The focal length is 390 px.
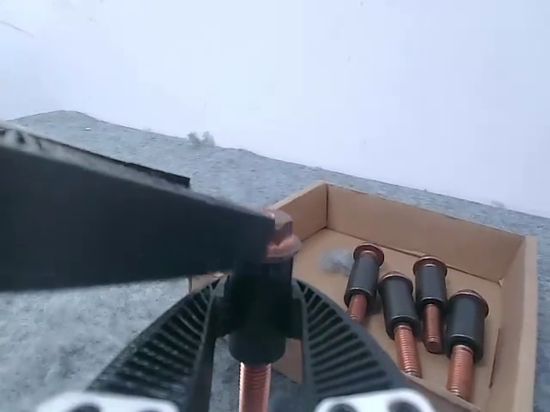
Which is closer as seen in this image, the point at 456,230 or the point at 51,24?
the point at 456,230

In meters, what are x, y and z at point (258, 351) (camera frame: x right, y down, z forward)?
(-0.004, 0.046, 0.120)

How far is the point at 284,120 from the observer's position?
1.560 ft

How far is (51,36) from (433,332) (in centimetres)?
67.8

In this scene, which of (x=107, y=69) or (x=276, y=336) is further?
(x=107, y=69)

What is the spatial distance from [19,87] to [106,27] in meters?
0.277

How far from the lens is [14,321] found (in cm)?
23.0

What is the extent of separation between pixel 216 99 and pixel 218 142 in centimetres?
5.9

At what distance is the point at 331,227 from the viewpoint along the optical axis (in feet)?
1.052

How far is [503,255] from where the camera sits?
25.6 centimetres

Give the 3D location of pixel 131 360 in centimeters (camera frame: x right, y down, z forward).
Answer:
(-3.0, 3.4, 8.4)

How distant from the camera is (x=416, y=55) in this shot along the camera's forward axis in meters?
0.381

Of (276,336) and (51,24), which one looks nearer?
(276,336)

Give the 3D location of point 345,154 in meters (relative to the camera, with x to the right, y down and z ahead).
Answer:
(0.087, -0.057, 0.454)

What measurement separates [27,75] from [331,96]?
56.1cm

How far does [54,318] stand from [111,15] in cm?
45.6

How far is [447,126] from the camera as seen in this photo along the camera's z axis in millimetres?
392

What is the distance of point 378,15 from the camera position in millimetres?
381

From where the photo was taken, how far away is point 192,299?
0.357 feet

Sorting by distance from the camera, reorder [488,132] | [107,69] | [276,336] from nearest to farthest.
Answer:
1. [276,336]
2. [488,132]
3. [107,69]

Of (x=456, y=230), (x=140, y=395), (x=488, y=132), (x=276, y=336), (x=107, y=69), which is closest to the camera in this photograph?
(x=140, y=395)

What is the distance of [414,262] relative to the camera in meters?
0.280

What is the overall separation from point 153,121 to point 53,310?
391mm
